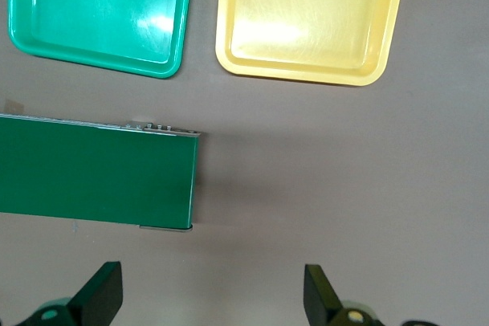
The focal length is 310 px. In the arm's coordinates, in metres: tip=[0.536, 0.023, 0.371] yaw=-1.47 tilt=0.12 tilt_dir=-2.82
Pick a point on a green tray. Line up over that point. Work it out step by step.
Green tray: pixel (116, 17)
Where the gripper would land: (221, 143)
Error right in the picture ≈ -0.157 m
Error up in the picture ≈ 0.201 m
Picture right, in the arm's axes = (cos(yaw), sin(yaw)) = (cos(-1.47), sin(-1.47)) = (0.101, -0.995)
Picture up, in the arm's axes = (-sin(yaw), cos(yaw)) = (0.995, 0.101)
Move = error right · picture right + error up · picture up = -0.157 · (0.101, -0.995) + 0.201 · (0.995, 0.101) = (0.184, 0.177) m
Goal = tip + move = (0.536, 0.023) + (0.184, 0.177) = (0.720, 0.200) m
Length of the move = √(0.184² + 0.177²) = 0.255 m
Lined up to begin with (within 0.02 m)? 0.255 ≥ 0.02, so no
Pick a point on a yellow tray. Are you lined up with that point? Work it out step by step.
Yellow tray: pixel (308, 22)
Where the gripper would land: (221, 143)
Error right in the picture ≈ 0.141 m
Error up in the picture ≈ 0.190 m
Picture right, in the arm's axes = (cos(yaw), sin(yaw)) = (cos(-1.47), sin(-1.47)) = (0.101, -0.995)
Picture up, in the arm's axes = (-sin(yaw), cos(yaw)) = (0.995, 0.101)
Move = error right · picture right + error up · picture up = 0.141 · (0.101, -0.995) + 0.190 · (0.995, 0.101) = (0.203, -0.121) m
Goal = tip + move = (0.536, 0.023) + (0.203, -0.121) = (0.739, -0.098) m
Length of the move = √(0.203² + (-0.121)²) = 0.236 m
Lined up (within 0.02 m)? 0.236 ≥ 0.02, so no
